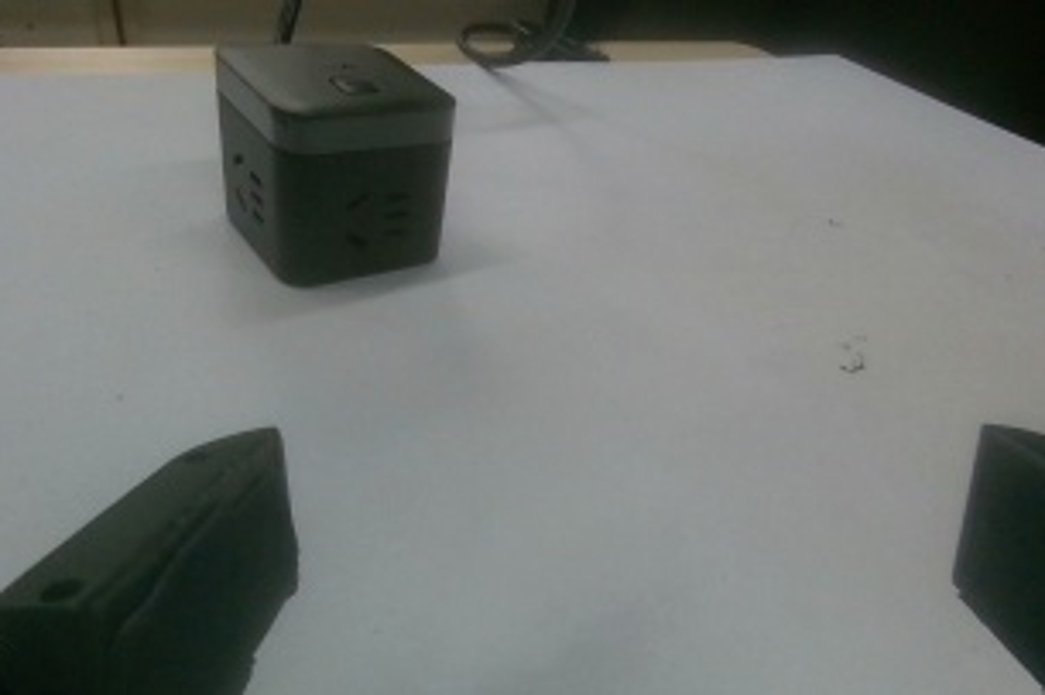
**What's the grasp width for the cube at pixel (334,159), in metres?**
It's about 0.072m across.

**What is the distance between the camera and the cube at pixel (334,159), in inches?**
Looks like 8.5in.

